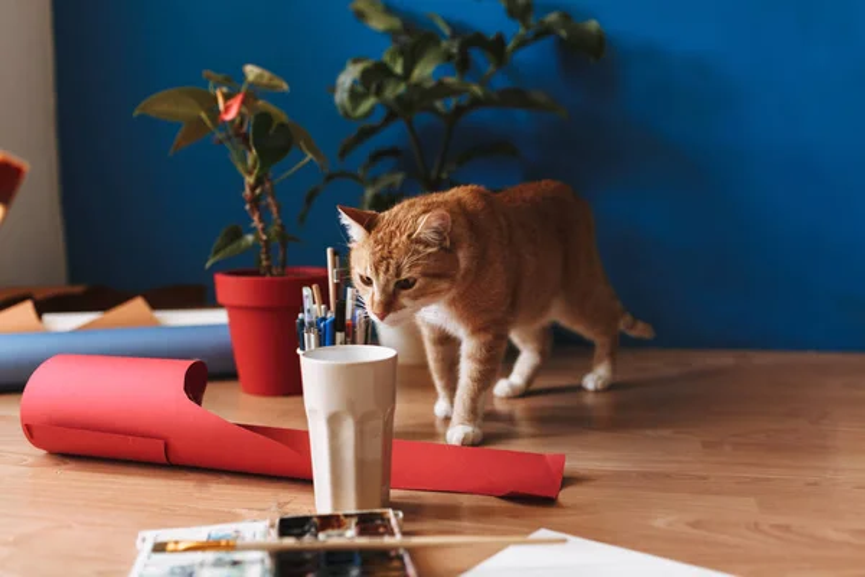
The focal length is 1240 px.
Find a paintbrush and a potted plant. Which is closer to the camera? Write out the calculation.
Paintbrush: at (351, 544), depth ≈ 83.6 cm
Potted plant: at (264, 232), depth ≈ 136.2 cm
Compare the depths: 83.6 < 136.2
Answer: paintbrush
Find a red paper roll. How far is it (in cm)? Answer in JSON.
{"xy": [215, 442], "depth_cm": 104.8}
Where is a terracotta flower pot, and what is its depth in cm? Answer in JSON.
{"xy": [265, 325], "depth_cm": 133.3}
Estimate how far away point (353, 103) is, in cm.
150.6
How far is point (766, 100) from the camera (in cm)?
159.4
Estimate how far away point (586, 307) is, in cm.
141.4
